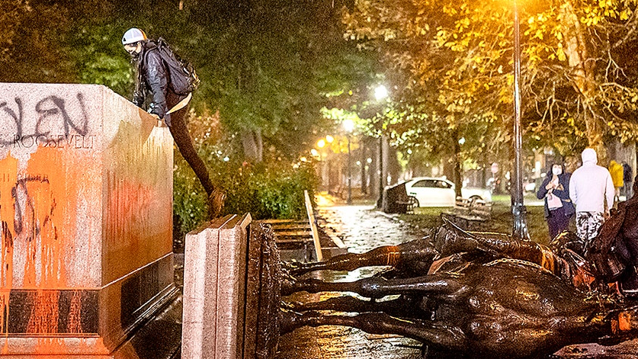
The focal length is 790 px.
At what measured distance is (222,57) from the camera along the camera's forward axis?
29930mm

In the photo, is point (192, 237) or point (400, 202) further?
point (400, 202)

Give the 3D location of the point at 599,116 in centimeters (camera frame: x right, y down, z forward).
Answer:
(645, -145, 1813)

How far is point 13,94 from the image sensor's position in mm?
4645

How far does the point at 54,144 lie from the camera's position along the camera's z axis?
4648mm

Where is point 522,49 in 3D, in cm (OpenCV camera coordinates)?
(455, -291, 1769)

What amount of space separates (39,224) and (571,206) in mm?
11557

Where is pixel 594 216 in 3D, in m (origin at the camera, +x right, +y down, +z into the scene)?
(4.04, 0.54, 11.55)

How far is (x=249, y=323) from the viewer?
505 cm

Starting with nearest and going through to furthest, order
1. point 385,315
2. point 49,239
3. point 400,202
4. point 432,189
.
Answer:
point 49,239 < point 385,315 < point 400,202 < point 432,189

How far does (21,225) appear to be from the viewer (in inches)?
182

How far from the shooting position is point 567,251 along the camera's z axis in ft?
22.3

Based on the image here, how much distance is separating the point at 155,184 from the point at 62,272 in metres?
2.03

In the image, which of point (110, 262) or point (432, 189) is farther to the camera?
point (432, 189)

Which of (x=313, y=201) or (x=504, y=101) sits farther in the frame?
(x=313, y=201)

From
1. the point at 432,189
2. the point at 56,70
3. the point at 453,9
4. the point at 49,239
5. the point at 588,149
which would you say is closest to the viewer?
the point at 49,239

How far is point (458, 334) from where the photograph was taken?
5733 mm

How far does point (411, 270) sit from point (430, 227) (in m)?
17.8

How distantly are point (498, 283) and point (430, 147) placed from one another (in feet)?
106

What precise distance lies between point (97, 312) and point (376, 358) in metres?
2.84

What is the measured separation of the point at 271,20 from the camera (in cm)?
3099

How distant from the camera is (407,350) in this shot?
7033 mm

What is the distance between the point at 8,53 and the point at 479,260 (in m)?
16.5
